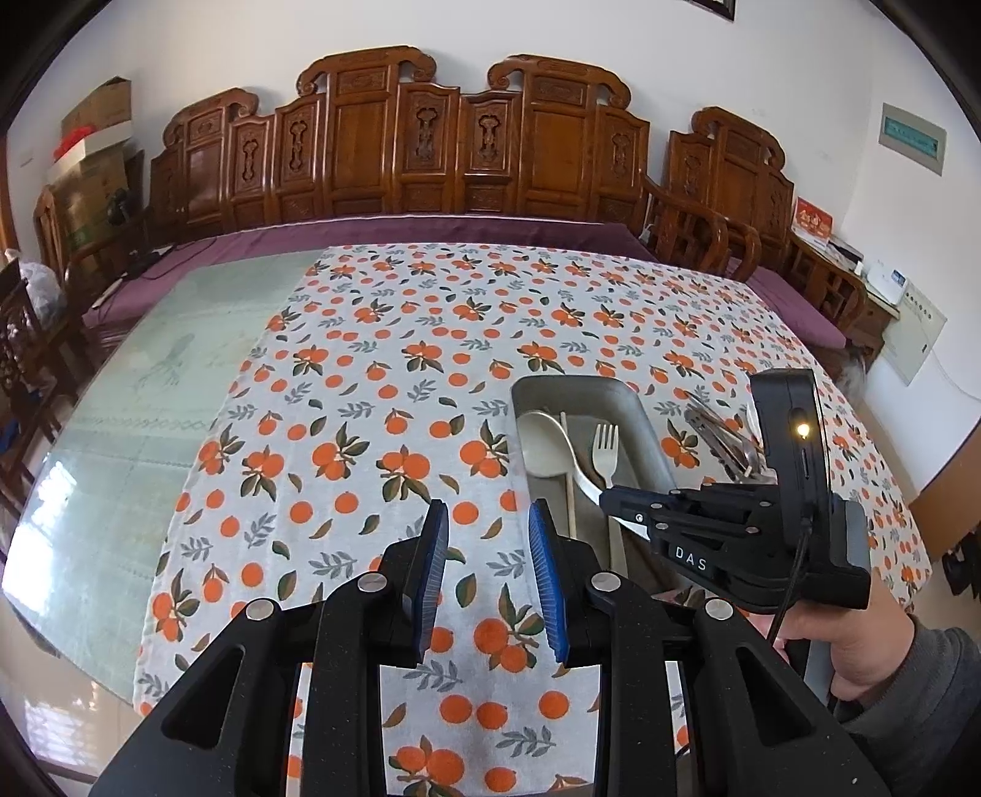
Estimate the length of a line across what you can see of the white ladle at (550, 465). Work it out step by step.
Real span ≈ 4.5 cm
Opposite edges: (533, 476), (574, 451)
Span in pixels = √((574 - 533)² + (476 - 451)²) = 48 px
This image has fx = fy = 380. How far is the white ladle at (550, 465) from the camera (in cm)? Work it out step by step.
Distance = focal length · real span / span in pixels = 380 · 4.5 / 48 = 35.6 cm
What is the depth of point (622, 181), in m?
1.149
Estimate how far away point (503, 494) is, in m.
0.318
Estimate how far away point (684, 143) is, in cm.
104.5
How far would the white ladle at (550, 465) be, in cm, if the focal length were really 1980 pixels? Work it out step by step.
Distance = focal length · real span / span in pixels = 1980 · 4.5 / 48 = 185.6 cm
